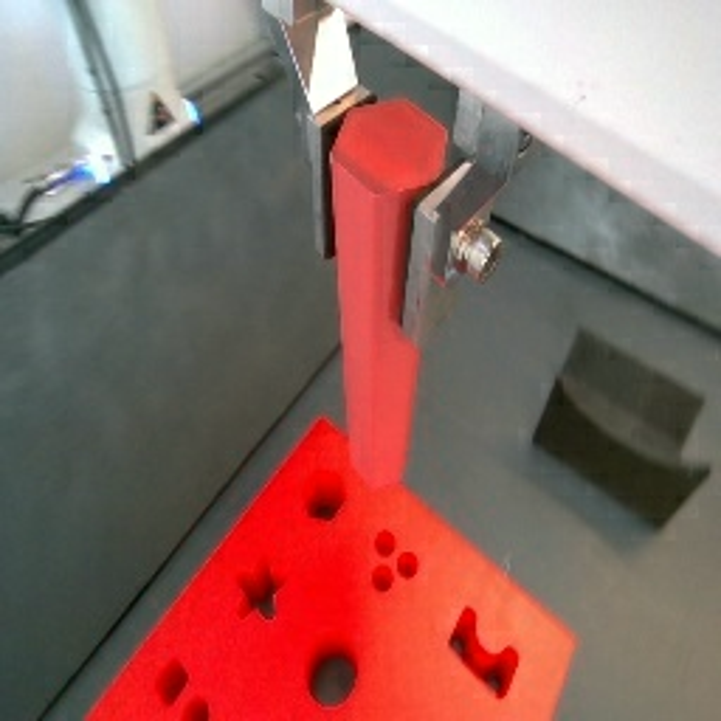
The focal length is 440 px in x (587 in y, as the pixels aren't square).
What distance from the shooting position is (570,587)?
1.188 ft

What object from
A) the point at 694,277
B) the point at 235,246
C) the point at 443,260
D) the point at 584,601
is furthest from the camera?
the point at 694,277

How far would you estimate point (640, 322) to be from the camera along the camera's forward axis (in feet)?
1.67

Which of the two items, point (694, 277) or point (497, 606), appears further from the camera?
point (694, 277)

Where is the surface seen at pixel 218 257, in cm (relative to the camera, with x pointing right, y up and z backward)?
(-12.6, 7.5, -41.4)

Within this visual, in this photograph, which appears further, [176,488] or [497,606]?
[176,488]

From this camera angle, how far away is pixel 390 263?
0.13 m

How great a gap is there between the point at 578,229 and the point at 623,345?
0.422 feet

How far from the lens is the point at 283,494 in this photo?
13.90 inches

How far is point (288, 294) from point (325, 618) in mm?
244

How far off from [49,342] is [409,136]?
12.77 inches

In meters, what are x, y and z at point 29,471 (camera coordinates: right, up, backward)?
(-0.235, -0.059, -0.319)

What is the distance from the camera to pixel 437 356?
0.49 metres

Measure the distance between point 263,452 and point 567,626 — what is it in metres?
0.29

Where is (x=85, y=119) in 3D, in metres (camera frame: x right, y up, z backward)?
(-0.336, 0.231, -0.551)

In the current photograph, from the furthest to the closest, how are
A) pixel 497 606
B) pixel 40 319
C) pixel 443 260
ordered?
pixel 40 319
pixel 497 606
pixel 443 260

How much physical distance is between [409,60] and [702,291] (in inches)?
16.03

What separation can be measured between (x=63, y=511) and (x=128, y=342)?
0.354 ft

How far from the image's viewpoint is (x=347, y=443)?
375 millimetres

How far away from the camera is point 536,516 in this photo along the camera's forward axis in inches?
15.47

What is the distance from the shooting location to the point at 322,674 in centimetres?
32.7

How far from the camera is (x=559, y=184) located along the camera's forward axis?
56.4 cm

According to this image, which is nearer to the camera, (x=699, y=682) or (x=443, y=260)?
(x=443, y=260)
